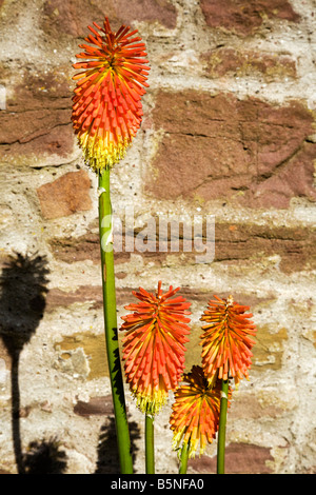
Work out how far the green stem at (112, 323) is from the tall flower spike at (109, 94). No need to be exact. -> 26 centimetres
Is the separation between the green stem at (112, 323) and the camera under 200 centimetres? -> yes
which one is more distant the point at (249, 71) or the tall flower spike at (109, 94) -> the point at (249, 71)
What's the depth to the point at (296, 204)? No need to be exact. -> 121 centimetres
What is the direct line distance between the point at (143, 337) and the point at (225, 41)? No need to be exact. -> 55 centimetres
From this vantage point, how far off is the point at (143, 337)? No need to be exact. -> 83 centimetres
